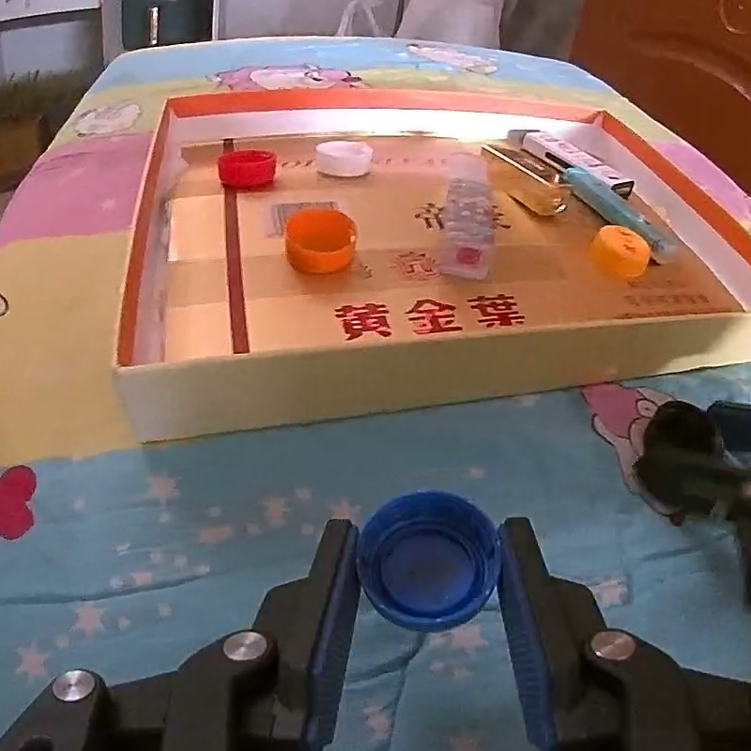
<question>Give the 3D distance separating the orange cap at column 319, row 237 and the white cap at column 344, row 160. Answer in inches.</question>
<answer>About 3.0 inches.</answer>
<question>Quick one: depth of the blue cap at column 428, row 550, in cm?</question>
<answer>About 12.1 centimeters.</answer>
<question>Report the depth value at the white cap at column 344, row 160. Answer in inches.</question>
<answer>About 11.1 inches.</answer>
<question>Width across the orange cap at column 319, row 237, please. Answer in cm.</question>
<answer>About 2.9 centimeters.</answer>
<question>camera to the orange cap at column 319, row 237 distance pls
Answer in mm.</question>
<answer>About 228 millimeters.</answer>
